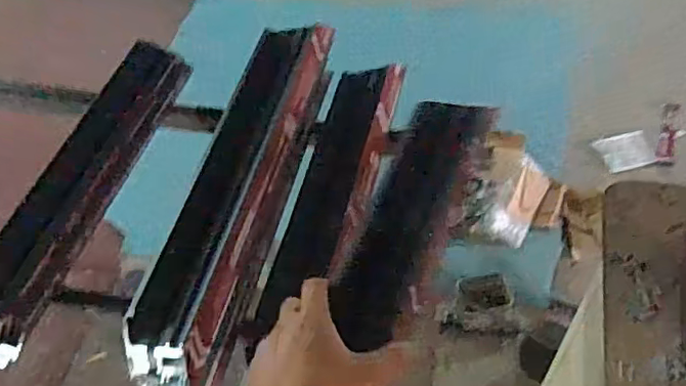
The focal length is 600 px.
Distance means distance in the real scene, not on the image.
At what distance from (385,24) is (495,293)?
4.648 ft

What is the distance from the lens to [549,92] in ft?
7.641

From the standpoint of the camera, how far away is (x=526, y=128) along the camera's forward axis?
2426 millimetres

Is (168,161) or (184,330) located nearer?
(184,330)

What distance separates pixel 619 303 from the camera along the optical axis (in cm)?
71.6

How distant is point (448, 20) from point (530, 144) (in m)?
0.640

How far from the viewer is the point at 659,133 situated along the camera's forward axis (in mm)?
1965

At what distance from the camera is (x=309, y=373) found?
0.441 metres

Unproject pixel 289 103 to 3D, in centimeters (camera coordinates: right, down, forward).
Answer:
(-6.7, -11.3, 77.0)

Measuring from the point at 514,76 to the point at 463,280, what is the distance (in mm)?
1212

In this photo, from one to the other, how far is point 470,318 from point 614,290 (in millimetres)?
876

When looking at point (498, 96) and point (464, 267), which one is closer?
point (464, 267)

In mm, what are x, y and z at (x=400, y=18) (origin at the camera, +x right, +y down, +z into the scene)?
(248, -742, 2552)

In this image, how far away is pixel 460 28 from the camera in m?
2.575

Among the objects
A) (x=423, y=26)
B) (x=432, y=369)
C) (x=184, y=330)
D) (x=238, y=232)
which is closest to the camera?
(x=184, y=330)

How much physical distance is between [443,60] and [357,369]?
229.7 centimetres

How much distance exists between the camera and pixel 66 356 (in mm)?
759

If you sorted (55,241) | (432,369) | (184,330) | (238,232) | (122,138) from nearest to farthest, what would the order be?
(184,330)
(238,232)
(55,241)
(122,138)
(432,369)

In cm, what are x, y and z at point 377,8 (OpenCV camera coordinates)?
(14.9, -78.7, 256.7)

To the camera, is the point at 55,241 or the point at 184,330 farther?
the point at 55,241

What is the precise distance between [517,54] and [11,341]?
7.314 feet

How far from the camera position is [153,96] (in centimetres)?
88.5

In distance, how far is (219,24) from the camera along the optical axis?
2551mm
